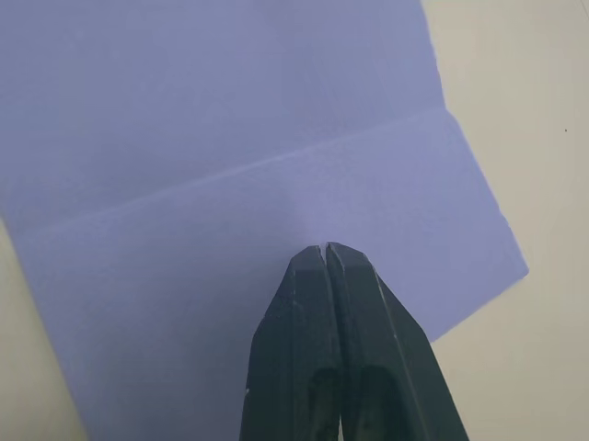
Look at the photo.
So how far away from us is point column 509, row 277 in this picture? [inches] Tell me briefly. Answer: Looks like 5.3 inches.
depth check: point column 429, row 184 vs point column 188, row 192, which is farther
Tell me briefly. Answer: Point column 429, row 184 is more distant.
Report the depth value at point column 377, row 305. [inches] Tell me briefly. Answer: 2.6 inches.
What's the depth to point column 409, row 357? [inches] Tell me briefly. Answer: Somewhere near 2.4 inches.
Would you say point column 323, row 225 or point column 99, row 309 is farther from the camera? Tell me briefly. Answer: Point column 323, row 225 is more distant.
